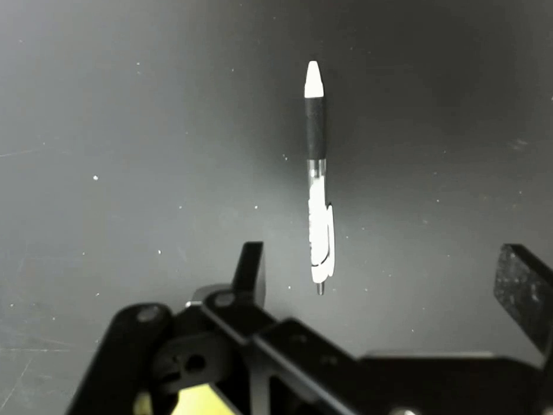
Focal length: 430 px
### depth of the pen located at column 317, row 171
25.5 centimetres

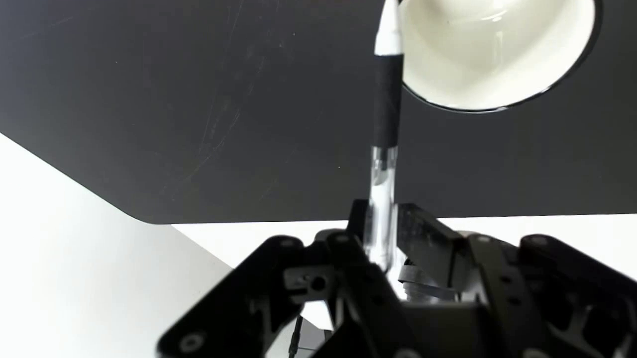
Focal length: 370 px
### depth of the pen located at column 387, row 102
14.5 centimetres

